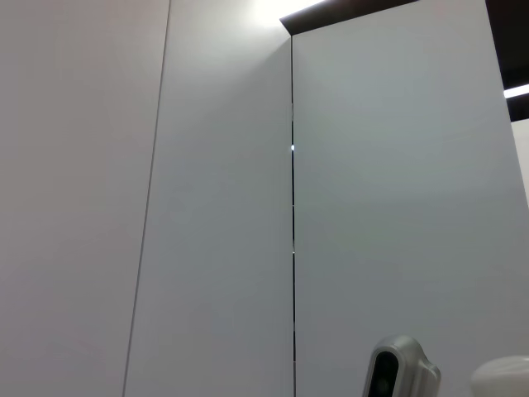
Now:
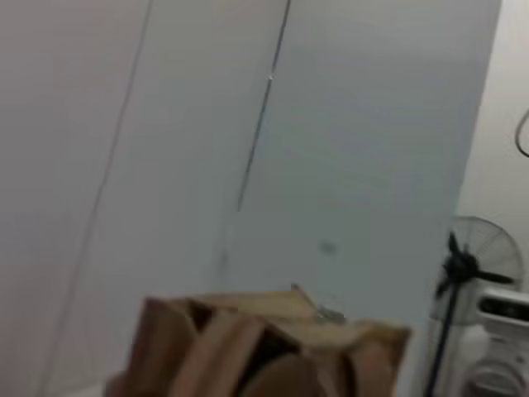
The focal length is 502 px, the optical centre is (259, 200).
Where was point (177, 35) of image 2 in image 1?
[188, 230]
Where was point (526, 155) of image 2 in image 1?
out of view
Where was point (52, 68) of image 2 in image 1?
[47, 292]
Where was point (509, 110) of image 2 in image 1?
out of view
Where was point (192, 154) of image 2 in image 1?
[227, 356]
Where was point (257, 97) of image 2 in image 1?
[287, 276]
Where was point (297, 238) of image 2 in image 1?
out of view
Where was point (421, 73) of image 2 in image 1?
[457, 213]
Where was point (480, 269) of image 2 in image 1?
out of view
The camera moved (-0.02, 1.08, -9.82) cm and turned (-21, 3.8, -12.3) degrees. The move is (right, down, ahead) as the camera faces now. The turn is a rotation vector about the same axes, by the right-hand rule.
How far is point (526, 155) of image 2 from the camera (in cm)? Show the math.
Same point in image 1: out of view, so can't triangulate
Depth by eye ≈ 232.3 cm
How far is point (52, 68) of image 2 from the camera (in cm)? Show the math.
Same point in image 1: (47, 292)
Lens distortion: small
With the camera's turn undone = (47, 292) rotated by (21, -3.8, 12.3) degrees = (7, 53)
Disparity in x = 7 - 52 = -45 px
Pixels from centre = 7 - 259 = -252 px
Depth = (focal length * move right - pixels from centre * move ahead) / disparity = (502 * (-0.02) - (-252) * (-9.82)) / (-45) = (-10.04 - 2474.64) / (-45) = -2484.68 / (-45) = 55.2 cm
